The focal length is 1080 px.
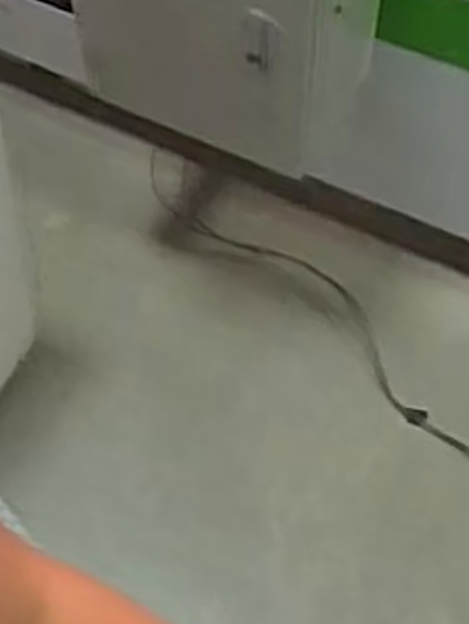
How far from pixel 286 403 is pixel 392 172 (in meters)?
0.357

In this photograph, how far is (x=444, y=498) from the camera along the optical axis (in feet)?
4.792

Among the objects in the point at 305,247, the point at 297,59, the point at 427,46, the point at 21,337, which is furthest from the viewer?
the point at 305,247

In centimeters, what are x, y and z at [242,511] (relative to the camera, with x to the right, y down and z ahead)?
(1.2, 28.3, 152.3)

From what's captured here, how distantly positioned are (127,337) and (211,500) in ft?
0.892

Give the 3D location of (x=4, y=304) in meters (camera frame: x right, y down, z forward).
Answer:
(-0.300, -0.009, 1.406)

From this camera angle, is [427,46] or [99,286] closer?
[427,46]

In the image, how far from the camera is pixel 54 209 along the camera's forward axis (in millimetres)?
1654

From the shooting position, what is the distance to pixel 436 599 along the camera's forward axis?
1.431m

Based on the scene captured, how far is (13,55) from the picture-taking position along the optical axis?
5.787ft

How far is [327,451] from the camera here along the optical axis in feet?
4.975

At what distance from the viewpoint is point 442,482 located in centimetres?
146.8

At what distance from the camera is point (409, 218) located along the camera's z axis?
5.219ft

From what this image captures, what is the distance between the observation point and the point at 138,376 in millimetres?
1589

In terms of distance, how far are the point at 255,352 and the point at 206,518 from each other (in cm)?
25.0

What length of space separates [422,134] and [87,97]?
603mm

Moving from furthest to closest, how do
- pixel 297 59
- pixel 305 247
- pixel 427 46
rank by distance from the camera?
1. pixel 305 247
2. pixel 427 46
3. pixel 297 59

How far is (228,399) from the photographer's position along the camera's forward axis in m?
1.563

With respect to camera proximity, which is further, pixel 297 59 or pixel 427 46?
pixel 427 46

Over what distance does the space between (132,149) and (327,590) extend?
0.744m

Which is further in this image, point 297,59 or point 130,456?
point 130,456

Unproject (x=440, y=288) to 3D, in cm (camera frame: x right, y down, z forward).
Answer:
(30.8, -3.4, 163.7)

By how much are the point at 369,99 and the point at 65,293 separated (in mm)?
527
